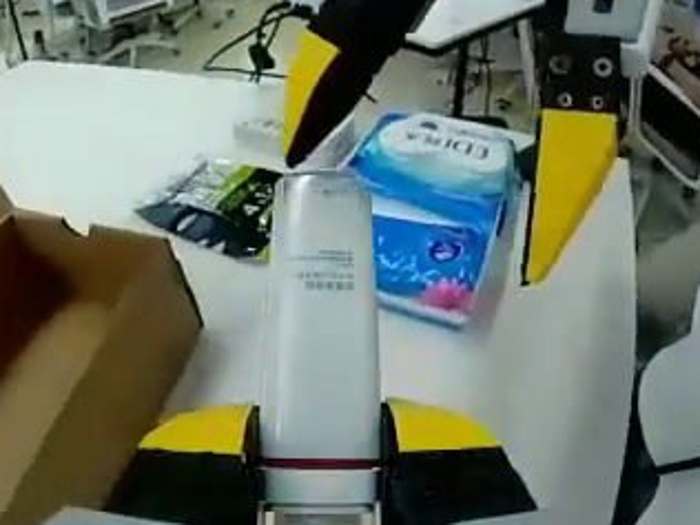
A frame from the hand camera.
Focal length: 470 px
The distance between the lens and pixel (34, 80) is 0.71 metres.
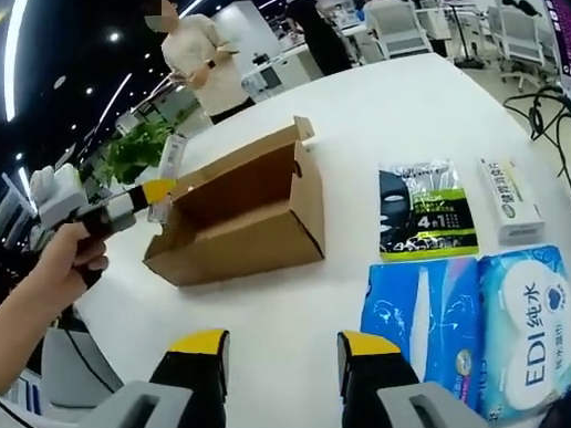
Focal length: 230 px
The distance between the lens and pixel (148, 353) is 0.31 metres.
